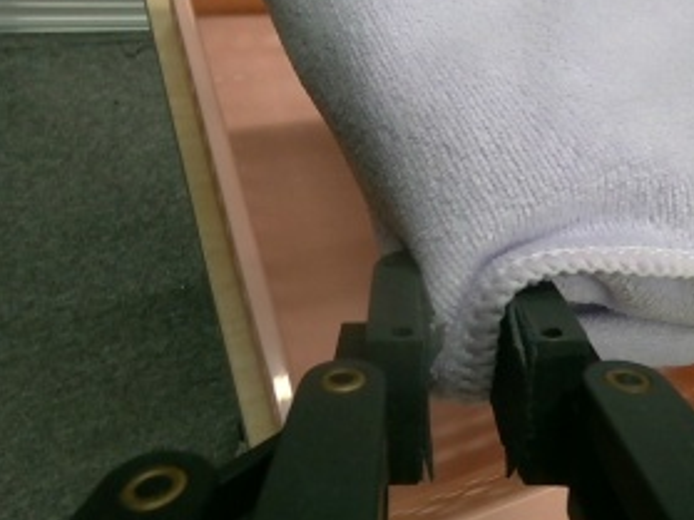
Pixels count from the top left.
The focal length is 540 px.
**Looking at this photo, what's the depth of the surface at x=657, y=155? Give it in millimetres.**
It's roughly 103mm from the lens.

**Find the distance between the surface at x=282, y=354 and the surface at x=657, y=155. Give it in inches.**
About 3.8in apart.

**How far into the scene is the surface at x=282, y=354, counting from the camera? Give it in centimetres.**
It's 13.8cm away.

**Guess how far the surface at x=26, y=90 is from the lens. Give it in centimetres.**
Roughly 105.7cm from the viewpoint.

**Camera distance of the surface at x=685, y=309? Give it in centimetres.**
It's roughly 10.4cm from the lens.

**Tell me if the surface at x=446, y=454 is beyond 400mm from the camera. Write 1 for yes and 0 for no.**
0

